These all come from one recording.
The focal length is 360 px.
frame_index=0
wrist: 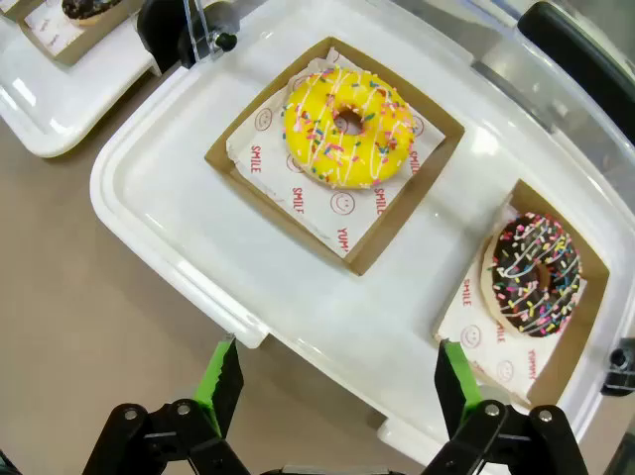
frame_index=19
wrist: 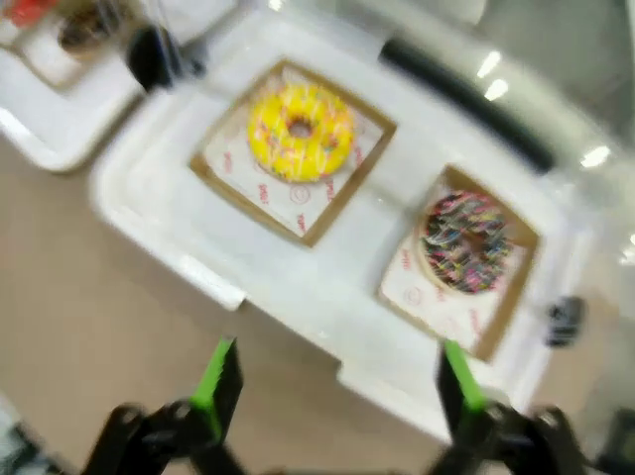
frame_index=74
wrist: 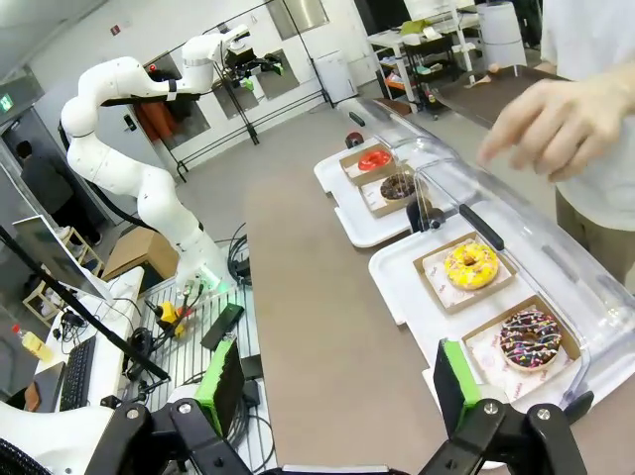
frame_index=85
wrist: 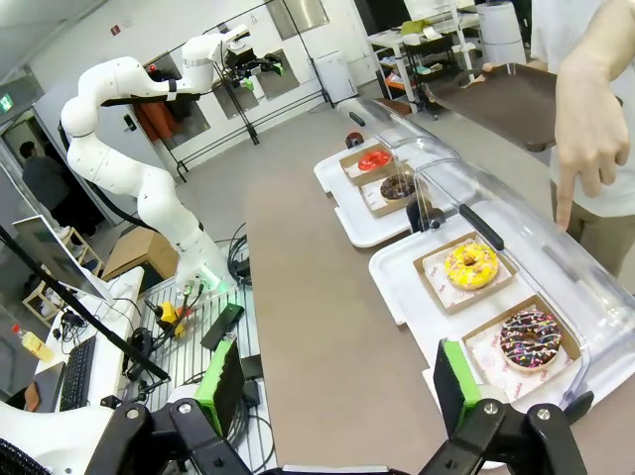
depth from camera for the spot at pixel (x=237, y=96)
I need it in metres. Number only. 4.040
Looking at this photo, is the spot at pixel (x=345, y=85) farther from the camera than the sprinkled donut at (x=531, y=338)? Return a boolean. true
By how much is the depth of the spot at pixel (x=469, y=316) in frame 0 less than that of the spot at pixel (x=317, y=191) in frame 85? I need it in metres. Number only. 0.765
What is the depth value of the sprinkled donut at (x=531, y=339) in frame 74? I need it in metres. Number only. 0.429
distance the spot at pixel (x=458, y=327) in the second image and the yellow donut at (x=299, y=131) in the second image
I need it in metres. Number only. 0.233
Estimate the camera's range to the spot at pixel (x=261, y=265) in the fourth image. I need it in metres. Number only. 0.873
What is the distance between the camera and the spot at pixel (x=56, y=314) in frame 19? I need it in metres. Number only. 0.283
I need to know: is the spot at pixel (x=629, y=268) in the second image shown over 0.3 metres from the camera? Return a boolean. true
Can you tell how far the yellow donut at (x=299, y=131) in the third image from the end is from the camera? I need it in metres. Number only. 0.304
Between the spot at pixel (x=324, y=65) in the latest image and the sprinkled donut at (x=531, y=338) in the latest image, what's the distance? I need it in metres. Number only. 4.058
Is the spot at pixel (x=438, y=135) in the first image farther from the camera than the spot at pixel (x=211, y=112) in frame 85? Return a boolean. false
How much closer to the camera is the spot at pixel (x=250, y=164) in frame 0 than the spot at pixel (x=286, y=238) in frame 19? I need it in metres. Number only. 0.064
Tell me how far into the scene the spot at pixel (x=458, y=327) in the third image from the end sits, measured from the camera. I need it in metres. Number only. 0.318
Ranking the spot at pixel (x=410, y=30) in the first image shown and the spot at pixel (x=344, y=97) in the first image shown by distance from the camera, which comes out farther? spot at pixel (x=410, y=30) in the first image shown
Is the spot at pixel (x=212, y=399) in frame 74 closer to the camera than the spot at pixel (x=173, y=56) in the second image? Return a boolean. true
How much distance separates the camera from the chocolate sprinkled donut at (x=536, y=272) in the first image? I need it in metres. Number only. 0.228
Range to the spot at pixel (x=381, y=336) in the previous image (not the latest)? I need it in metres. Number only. 0.592
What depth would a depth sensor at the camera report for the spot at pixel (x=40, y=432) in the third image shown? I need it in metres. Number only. 0.313
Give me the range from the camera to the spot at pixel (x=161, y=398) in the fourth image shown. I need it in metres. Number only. 0.854
